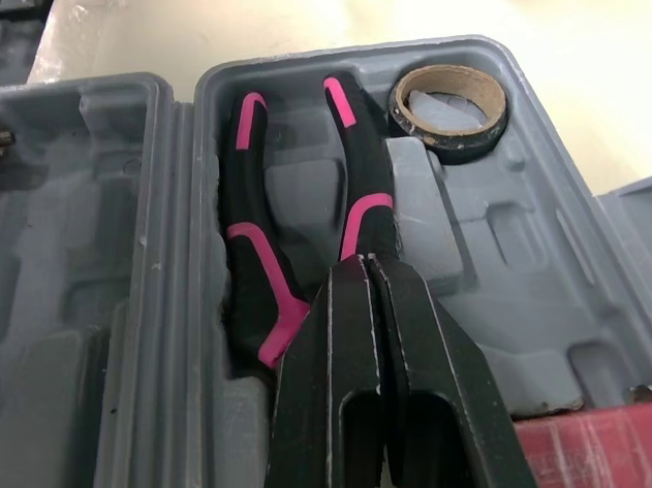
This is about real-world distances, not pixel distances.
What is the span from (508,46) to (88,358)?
20.0 centimetres

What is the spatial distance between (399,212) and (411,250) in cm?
1.3

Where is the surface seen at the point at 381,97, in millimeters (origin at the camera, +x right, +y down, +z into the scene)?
(21, -55, 152)

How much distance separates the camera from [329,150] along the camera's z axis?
144mm

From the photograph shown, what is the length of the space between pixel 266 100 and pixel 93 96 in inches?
2.35

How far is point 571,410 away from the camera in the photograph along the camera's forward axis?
9.6cm

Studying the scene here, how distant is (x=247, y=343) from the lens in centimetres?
10.3

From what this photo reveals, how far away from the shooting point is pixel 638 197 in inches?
4.60

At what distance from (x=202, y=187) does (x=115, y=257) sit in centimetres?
3.3

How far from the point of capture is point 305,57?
5.85 inches

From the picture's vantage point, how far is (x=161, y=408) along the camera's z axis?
0.324ft

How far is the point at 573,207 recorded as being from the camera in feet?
0.410

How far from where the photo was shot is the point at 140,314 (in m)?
0.107

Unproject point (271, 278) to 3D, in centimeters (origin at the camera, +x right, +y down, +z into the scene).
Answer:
(-1.5, 0.9, 11.0)

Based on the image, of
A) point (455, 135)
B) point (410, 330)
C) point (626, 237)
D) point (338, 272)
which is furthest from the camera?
point (455, 135)

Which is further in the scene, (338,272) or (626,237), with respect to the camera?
(626,237)

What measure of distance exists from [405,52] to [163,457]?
0.495ft

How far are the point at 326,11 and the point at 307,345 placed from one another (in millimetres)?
182

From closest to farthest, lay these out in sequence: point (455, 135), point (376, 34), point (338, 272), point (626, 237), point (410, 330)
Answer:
point (410, 330)
point (338, 272)
point (626, 237)
point (455, 135)
point (376, 34)

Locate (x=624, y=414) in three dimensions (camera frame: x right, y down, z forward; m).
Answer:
(0.070, 0.040, 0.093)

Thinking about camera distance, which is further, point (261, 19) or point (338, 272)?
point (261, 19)

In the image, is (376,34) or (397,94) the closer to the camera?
(397,94)

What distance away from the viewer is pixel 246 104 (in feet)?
0.464
